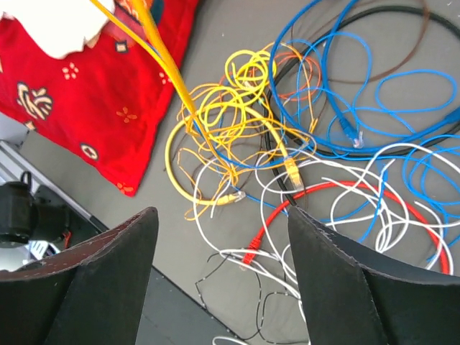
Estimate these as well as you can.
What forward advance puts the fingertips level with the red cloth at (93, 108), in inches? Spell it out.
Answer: Eleven inches
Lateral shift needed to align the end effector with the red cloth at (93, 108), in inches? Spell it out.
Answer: Eight inches to the left
